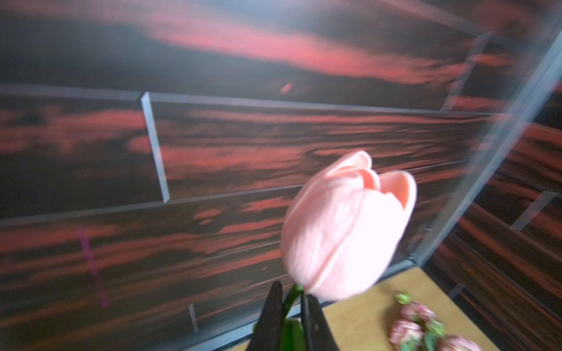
Prompt: Checking: how far is point (455, 66) from my camera right now, in cm? Use a full sentence.
Response: The distance from the camera to point (455, 66) is 30.8 cm.

Prompt: So which is further, point (350, 48) or point (198, 330)? Use a full sentence.
Response: As for point (350, 48) and point (198, 330), the farther away is point (198, 330).

Prompt: whats closer to the camera point (213, 171) or point (369, 318)
Use a full sentence.
Response: Measured from the camera, the closer of point (213, 171) and point (369, 318) is point (213, 171).

Prompt: Depth of point (447, 72) from the viewer, in cm? Use a full sentence.
Response: Point (447, 72) has a depth from the camera of 30.7 cm.

Prompt: How much distance separates the camera from point (323, 305), in cm? Use a full sentence.
Response: From the lens, point (323, 305) is about 53.1 cm away.

Prompt: Using depth, how far is point (323, 305) from point (198, 330), in cm? Use a full sentence.
Response: Point (198, 330) lies at a distance from point (323, 305) of about 30.7 cm.

Prompt: How far from point (213, 171) is point (350, 48), in cm? Use a full sentence.
Response: Point (350, 48) and point (213, 171) are 20.6 cm apart.

